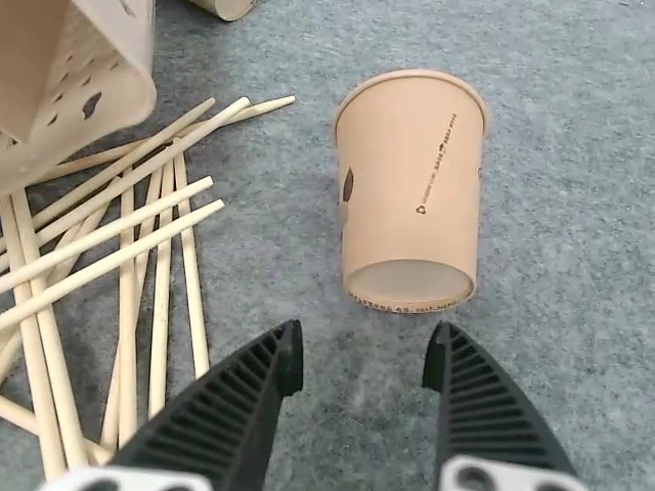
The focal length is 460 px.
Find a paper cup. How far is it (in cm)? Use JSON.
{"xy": [410, 127], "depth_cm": 17.7}
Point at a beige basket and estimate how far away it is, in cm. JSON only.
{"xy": [76, 56], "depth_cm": 22.7}
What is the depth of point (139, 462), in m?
0.077
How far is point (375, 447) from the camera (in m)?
0.174
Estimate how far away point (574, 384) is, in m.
0.195
